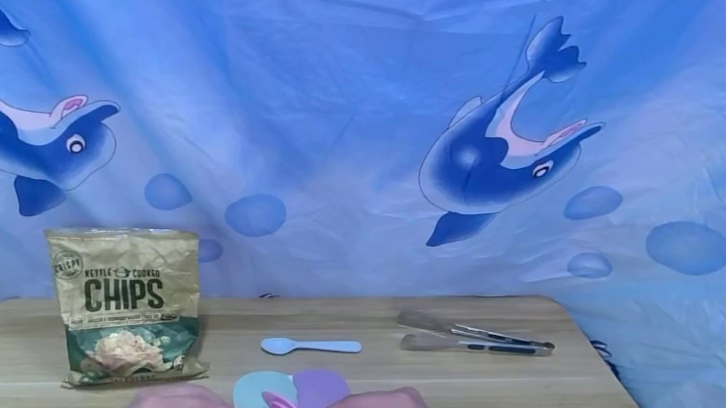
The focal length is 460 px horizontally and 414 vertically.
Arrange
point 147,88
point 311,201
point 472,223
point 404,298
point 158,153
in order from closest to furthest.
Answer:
point 147,88 < point 158,153 < point 311,201 < point 472,223 < point 404,298

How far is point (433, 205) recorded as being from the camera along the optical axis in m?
0.670

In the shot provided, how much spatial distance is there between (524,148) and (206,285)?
53.2 centimetres

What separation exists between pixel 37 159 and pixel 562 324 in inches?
33.78

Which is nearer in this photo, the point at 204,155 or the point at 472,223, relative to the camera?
the point at 204,155

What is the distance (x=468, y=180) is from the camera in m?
0.646

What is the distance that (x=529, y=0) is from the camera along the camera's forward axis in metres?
0.485

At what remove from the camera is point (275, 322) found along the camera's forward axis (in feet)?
2.480

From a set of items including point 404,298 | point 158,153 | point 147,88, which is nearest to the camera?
point 147,88

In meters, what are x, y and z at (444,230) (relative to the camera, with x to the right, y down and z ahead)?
(0.116, 0.043, 0.712)

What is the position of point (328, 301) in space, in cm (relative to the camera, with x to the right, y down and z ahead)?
(-6.2, 19.1, 81.0)

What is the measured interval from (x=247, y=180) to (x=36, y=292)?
0.484m

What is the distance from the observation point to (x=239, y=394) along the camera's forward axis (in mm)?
479

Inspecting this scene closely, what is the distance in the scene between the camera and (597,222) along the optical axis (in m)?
0.753

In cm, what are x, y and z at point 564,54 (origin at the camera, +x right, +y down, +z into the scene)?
(20.5, -17.4, 54.3)

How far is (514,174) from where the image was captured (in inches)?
25.87

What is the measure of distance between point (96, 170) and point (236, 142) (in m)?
0.205

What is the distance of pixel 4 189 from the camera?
22.35 inches

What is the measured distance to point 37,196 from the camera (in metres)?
0.584

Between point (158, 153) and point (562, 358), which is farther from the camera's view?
point (562, 358)

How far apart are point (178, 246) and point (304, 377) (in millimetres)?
260

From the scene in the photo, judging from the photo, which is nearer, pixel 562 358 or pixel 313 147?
pixel 313 147

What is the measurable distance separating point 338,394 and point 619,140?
20.41 inches
